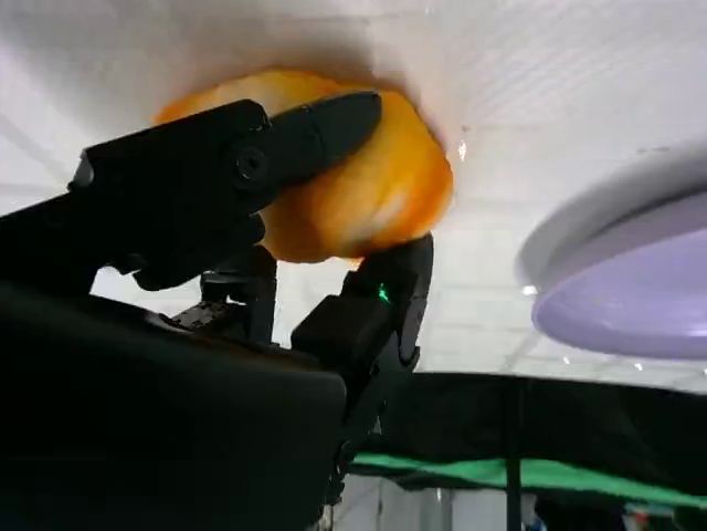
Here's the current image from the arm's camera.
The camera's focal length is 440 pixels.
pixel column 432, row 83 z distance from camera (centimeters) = 13
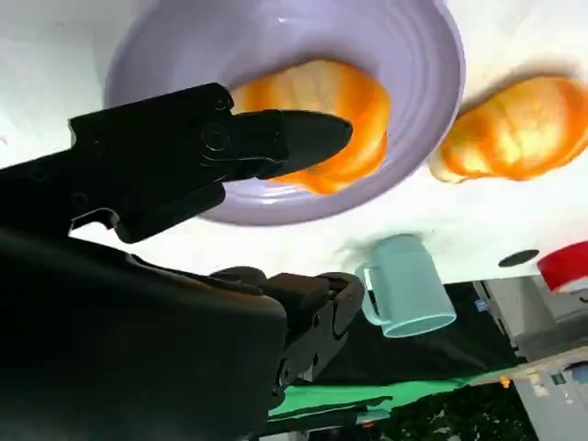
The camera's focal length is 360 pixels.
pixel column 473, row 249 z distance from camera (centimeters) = 47
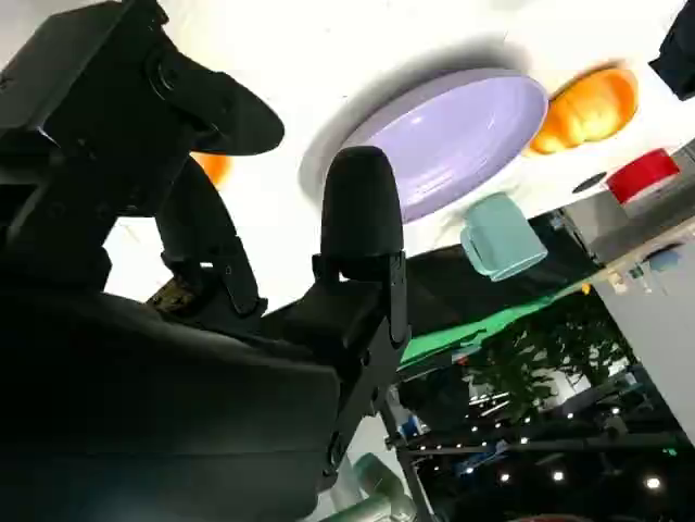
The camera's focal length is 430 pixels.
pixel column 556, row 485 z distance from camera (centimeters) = 450
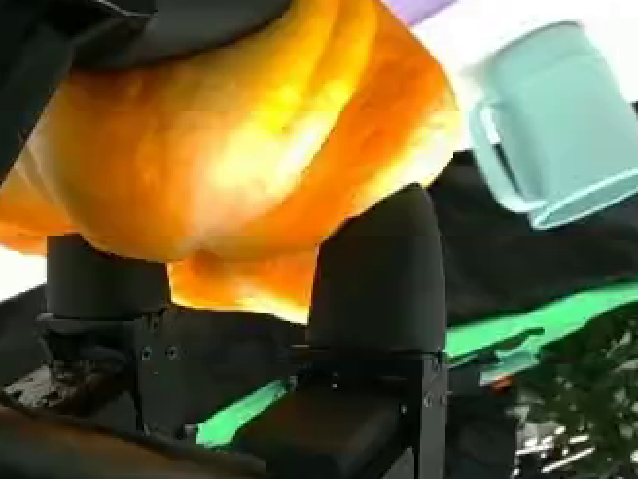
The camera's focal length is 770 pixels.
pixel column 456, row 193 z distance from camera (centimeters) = 93
